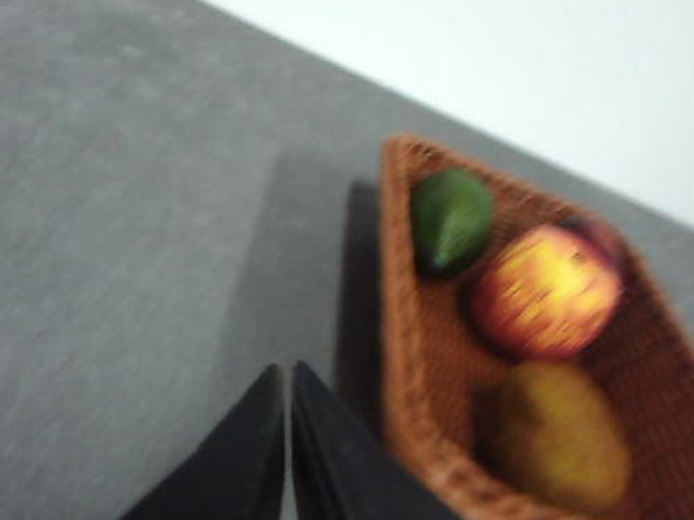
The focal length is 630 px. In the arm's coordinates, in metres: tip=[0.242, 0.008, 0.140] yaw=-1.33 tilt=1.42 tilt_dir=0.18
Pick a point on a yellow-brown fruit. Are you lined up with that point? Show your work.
Yellow-brown fruit: at (557, 438)
Going straight down, the gripper lands: below the image
Error right in the image ≈ 0.145 m
Error up in the image ≈ 0.093 m
Image right, in the arm's axes = (cos(yaw), sin(yaw)) = (cos(-1.33), sin(-1.33)) = (0.238, -0.971)
Image up, in the arm's axes = (-sin(yaw), cos(yaw)) = (0.971, 0.238)
Move = error right × image right + error up × image up = 0.145 × (0.238, -0.971) + 0.093 × (0.971, 0.238) = (0.125, -0.119) m
New position = tip + move = (0.242, 0.008) + (0.125, -0.119) = (0.367, -0.111) m
Distance to move = √(0.125² + (-0.119)²) = 0.173 m
Lined up (within 0.02 m)? 0.173 ≥ 0.02, so no
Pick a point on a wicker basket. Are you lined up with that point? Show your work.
Wicker basket: at (406, 313)
Going straight down, the gripper lands: below the image
Error right in the image ≈ 0.075 m
Error up in the image ≈ 0.127 m
Image right, in the arm's axes = (cos(yaw), sin(yaw)) = (cos(-1.33), sin(-1.33)) = (0.238, -0.971)
Image up, in the arm's axes = (-sin(yaw), cos(yaw)) = (0.971, 0.238)
Move = error right × image right + error up × image up = 0.075 × (0.238, -0.971) + 0.127 × (0.971, 0.238) = (0.141, -0.043) m
New position = tip + move = (0.242, 0.008) + (0.141, -0.043) = (0.383, -0.035) m
Distance to move = √(0.141² + (-0.043)²) = 0.147 m
Lined up (within 0.02 m)? 0.147 ≥ 0.02, so no
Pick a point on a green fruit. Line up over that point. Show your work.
Green fruit: at (452, 218)
Going straight down, the gripper lands: below the image
Error right in the image ≈ 0.126 m
Error up in the image ≈ 0.239 m
Image right, in the arm's axes = (cos(yaw), sin(yaw)) = (cos(-1.33), sin(-1.33)) = (0.238, -0.971)
Image up, in the arm's axes = (-sin(yaw), cos(yaw)) = (0.971, 0.238)
Move = error right × image right + error up × image up = 0.126 × (0.238, -0.971) + 0.239 × (0.971, 0.238) = (0.262, -0.065) m
New position = tip + move = (0.242, 0.008) + (0.262, -0.065) = (0.504, -0.057) m
Distance to move = √(0.262² + (-0.065)²) = 0.270 m
Lined up before moving (within 0.02 m)? 0.270 ≥ 0.02, so no
